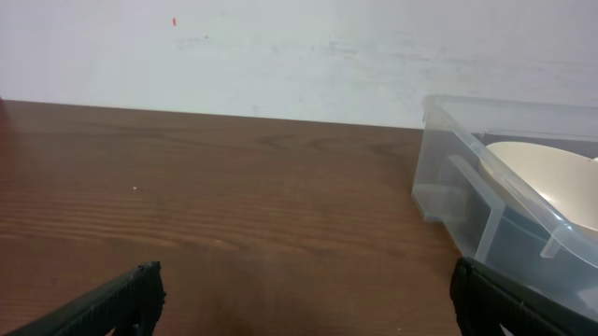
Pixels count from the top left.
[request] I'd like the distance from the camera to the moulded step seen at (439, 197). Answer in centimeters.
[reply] The depth is 35.3 centimeters.
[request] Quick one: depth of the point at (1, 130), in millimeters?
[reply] Depth: 494 millimeters.
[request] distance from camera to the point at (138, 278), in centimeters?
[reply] The point at (138, 278) sits about 8.2 centimeters away.
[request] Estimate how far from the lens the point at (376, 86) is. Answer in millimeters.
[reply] Depth: 582 millimeters.
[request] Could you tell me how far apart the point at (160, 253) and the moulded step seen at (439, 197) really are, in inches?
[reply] Somewhere around 12.3 inches.
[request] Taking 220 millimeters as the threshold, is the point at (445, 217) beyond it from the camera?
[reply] Yes.
